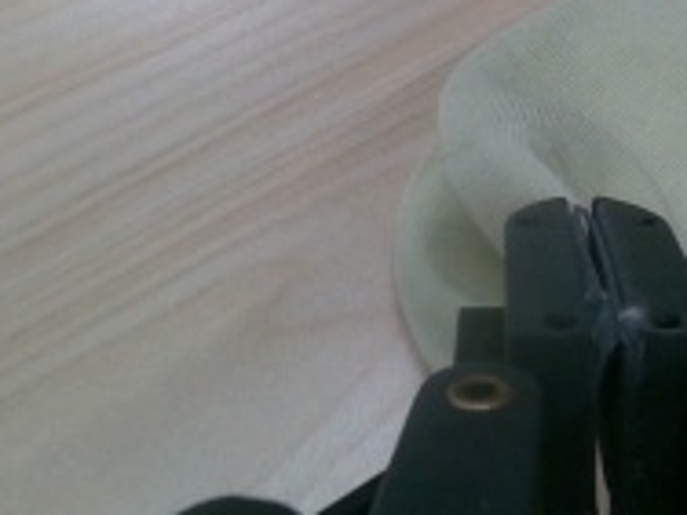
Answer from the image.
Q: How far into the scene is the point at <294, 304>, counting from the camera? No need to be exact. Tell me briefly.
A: Somewhere near 151 mm.
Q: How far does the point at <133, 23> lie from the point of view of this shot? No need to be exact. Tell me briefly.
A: About 184 mm from the camera.
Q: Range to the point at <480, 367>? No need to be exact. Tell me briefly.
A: Maybe 74 mm.
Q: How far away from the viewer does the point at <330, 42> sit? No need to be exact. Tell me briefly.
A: Its depth is about 179 mm.
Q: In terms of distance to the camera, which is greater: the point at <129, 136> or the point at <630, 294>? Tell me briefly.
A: Probably the point at <129, 136>.
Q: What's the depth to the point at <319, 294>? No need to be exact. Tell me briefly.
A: The camera is 152 mm from the point at <319, 294>.
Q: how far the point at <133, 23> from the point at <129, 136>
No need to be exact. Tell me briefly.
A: Roughly 31 mm.
